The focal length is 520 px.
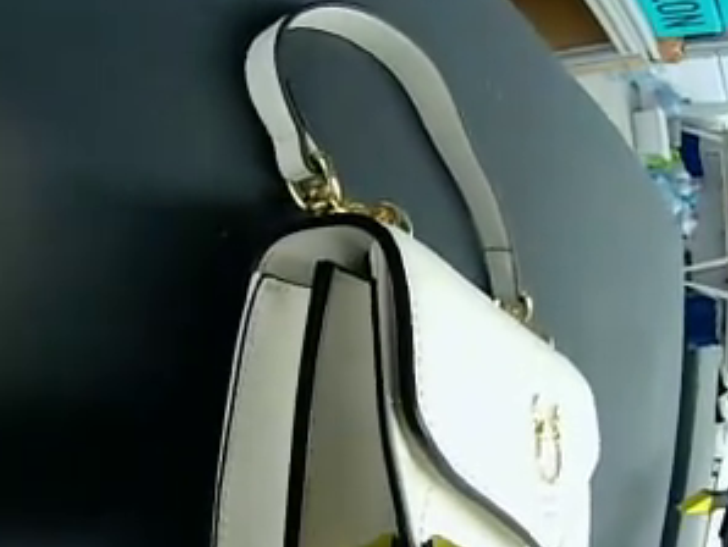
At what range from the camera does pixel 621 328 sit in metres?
0.47

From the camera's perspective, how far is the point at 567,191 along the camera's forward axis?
36.5cm

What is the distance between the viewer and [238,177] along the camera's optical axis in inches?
6.22

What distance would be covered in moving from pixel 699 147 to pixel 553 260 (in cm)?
519.7

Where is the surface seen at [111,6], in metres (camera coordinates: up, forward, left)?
(0.081, 0.124, 0.074)

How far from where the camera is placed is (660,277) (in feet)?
2.11

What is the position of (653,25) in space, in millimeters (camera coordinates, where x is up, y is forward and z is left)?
(542, 862, -570)

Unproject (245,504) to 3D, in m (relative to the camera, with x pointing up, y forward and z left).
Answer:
(-0.061, 0.127, 0.033)

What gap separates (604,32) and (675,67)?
3.54 metres

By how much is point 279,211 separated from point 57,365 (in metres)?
0.09

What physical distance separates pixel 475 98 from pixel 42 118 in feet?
0.71

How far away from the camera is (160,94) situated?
0.14 m

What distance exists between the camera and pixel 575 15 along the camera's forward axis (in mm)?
973

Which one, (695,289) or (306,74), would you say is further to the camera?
(695,289)

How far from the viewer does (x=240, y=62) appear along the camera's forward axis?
158 millimetres

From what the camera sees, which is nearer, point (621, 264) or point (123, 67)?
point (123, 67)

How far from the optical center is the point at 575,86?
1.311 ft

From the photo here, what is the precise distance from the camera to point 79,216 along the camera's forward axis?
120mm

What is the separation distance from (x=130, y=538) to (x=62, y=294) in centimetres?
6.9

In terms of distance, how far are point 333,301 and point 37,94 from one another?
0.10 meters

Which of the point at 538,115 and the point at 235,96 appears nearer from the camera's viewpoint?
the point at 235,96

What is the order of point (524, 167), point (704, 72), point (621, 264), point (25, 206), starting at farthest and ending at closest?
point (704, 72) → point (621, 264) → point (524, 167) → point (25, 206)

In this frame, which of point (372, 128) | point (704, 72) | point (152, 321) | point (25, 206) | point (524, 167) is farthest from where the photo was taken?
point (704, 72)
